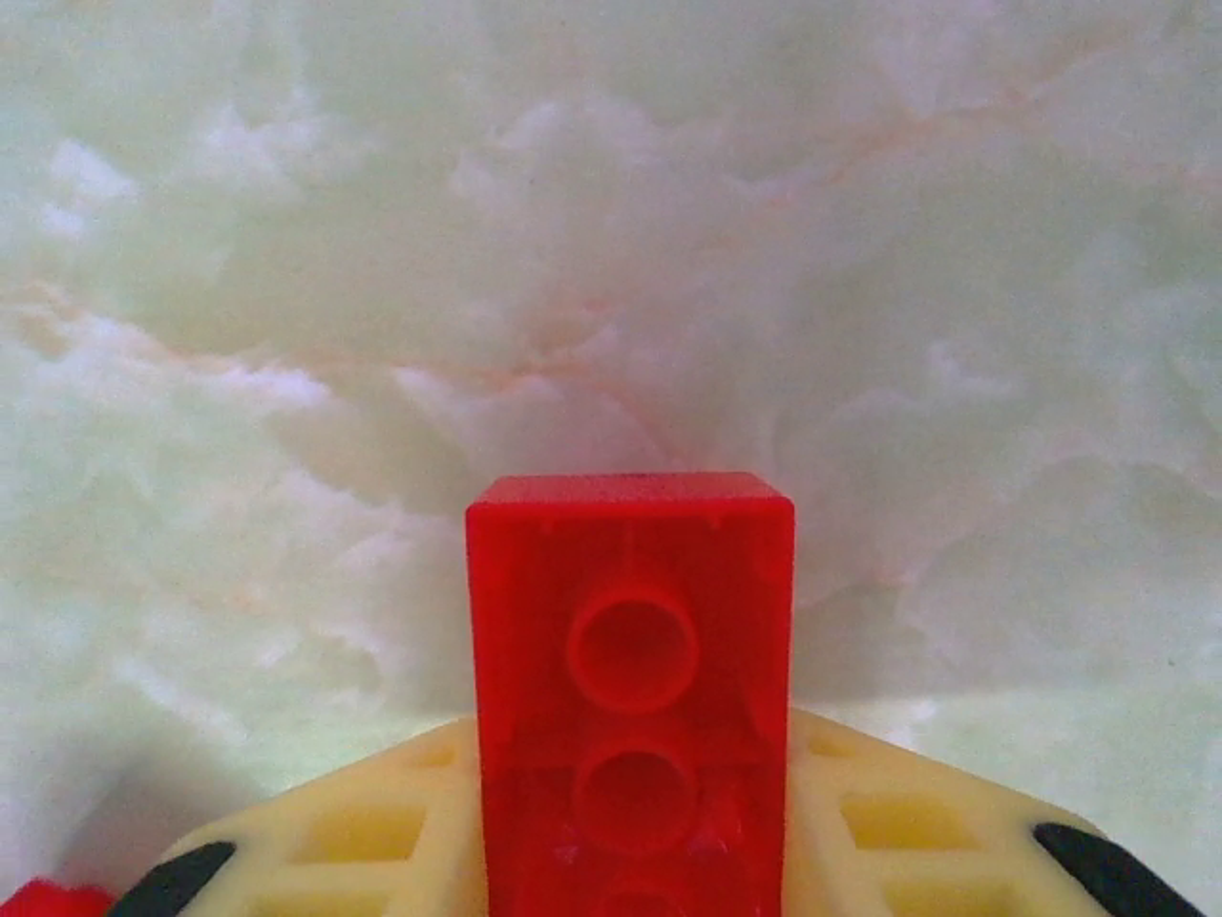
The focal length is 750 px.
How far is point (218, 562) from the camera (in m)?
0.101
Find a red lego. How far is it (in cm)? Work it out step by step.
Position in the image: (634, 593)
Endpoints: (478, 695), (787, 695)
Size in pixels = 787 - 478 = 309 px
Physical size ~ 2.9 cm
Depth = focal length * physical size / size in pixels = 750 * 2.9 / 309 = 7.0 cm
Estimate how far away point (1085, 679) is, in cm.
10.3
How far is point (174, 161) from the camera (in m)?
0.094
